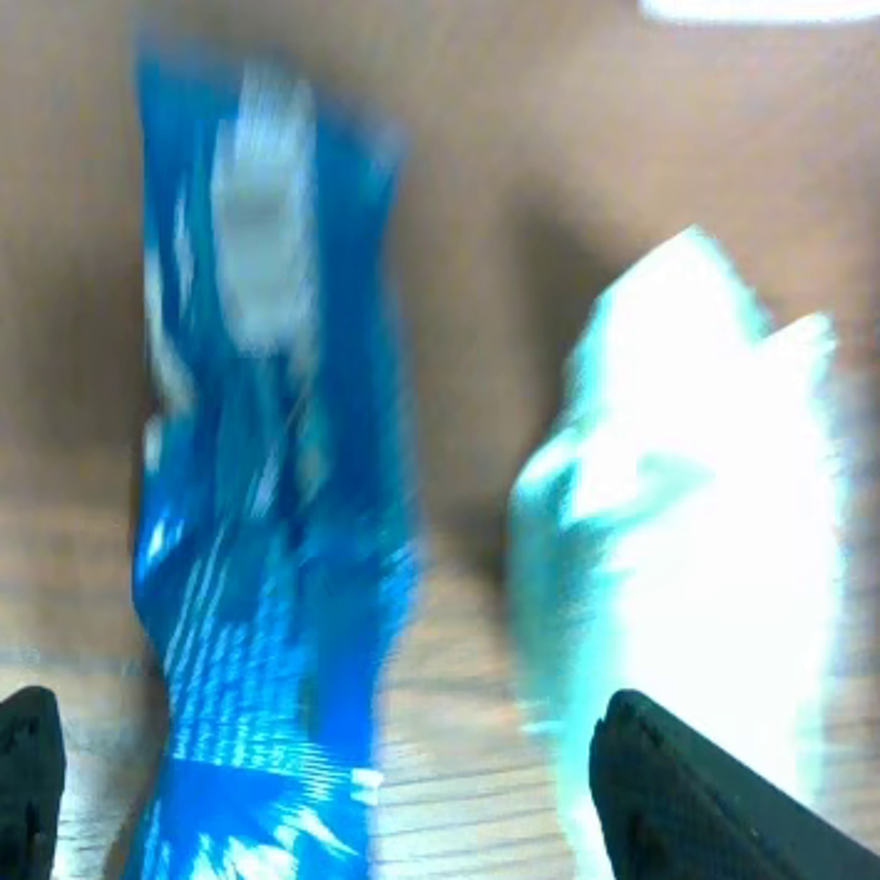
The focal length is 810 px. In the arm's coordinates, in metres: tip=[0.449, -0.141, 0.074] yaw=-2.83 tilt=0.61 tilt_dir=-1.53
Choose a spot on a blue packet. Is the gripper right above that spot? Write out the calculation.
Blue packet: pixel (277, 563)
Where the gripper would land: (269, 677)
Gap right in the picture ~ 0.001 m
Gap up in the picture ~ 0.020 m
Picture right, in the arm's axes = (cos(yaw), sin(yaw)) = (cos(-2.83), sin(-2.83)) = (-0.952, -0.307)
Picture up, in the arm's axes = (-sin(yaw), cos(yaw)) = (0.307, -0.952)
Move = gap right * picture right + gap up * picture up = 0.001 * (-0.952, -0.307) + 0.020 * (0.307, -0.952) = (0.005, -0.019) m
New position = tip + move = (0.449, -0.141) + (0.005, -0.019) = (0.454, -0.160) m
Distance to move = sqrt(0.005**2 + (-0.019)**2) = 0.01965 m
Lined up (within 0.02 m)? 0.01965 < 0.02, so yes
